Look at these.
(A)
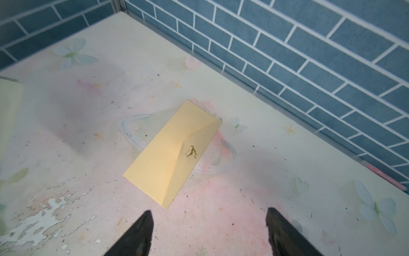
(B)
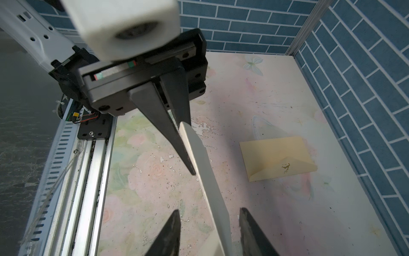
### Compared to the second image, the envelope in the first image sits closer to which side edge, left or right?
left

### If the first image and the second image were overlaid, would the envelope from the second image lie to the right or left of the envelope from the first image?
right

